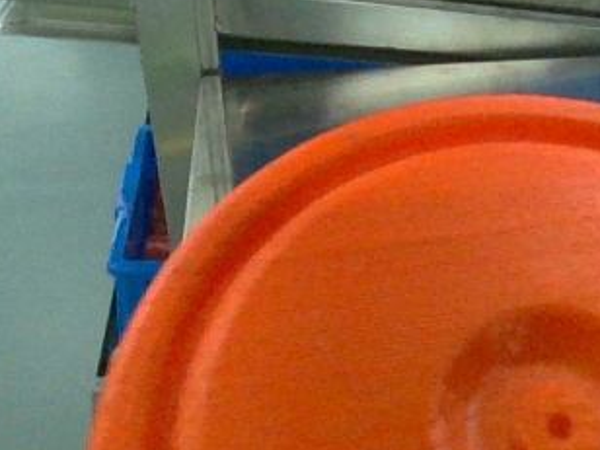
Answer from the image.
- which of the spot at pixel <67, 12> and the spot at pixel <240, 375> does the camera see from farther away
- the spot at pixel <67, 12>
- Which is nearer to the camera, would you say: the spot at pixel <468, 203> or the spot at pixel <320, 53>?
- the spot at pixel <468, 203>
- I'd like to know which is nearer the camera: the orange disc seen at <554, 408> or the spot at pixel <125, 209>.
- the orange disc seen at <554, 408>
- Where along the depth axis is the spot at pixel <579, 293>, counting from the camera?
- approx. 8.3 centimetres
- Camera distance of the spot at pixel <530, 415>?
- approx. 7.7 centimetres
